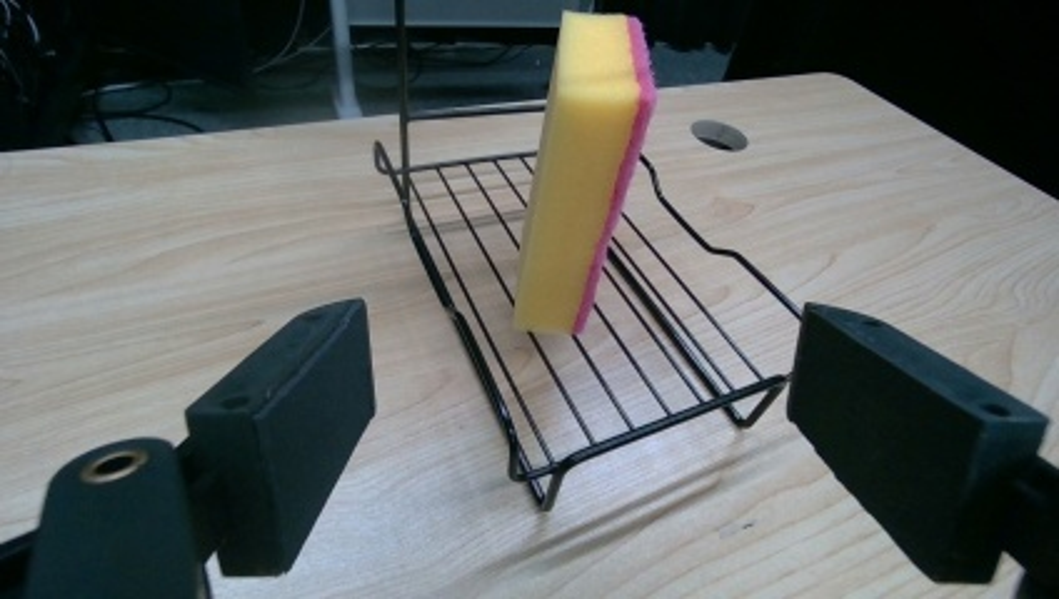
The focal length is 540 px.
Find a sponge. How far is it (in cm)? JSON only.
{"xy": [583, 160], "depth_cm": 17.2}
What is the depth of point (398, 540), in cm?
20.1
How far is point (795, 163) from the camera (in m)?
0.444
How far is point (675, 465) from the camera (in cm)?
23.9
